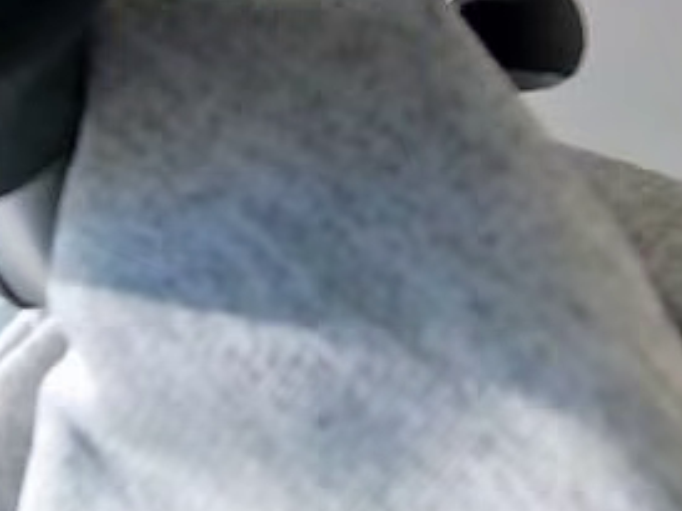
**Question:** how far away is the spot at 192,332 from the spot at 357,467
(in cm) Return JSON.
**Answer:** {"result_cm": 2.0}

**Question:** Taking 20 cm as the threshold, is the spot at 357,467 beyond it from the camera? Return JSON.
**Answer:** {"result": false}

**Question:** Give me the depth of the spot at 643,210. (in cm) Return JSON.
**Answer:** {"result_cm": 8.7}

